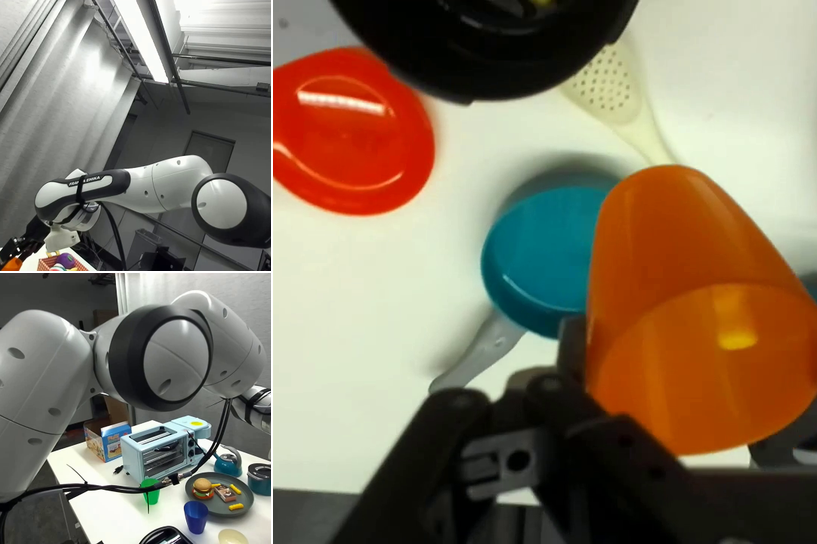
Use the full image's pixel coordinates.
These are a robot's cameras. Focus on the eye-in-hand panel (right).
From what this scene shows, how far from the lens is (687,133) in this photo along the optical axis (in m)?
0.306

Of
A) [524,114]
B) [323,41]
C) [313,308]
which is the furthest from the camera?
[313,308]

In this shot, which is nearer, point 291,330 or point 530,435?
point 530,435

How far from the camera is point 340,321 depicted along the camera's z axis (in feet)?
1.299

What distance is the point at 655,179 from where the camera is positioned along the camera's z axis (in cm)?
18.7

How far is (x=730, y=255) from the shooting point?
0.468 ft

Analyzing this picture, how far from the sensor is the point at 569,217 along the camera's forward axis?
335 millimetres

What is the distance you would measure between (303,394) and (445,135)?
0.246m

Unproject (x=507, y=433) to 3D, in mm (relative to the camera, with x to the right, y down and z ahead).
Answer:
(-7, 33, 114)

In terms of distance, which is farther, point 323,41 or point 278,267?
point 278,267

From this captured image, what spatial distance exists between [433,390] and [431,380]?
0.94 inches

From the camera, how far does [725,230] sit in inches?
6.08

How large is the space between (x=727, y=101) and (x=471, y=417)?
24.7cm

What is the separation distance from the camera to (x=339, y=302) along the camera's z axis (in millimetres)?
386

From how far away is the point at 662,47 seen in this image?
28.0cm

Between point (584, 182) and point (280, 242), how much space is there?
19.4 cm

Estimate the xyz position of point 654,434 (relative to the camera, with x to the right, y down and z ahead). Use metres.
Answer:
(0.033, 0.049, 0.166)

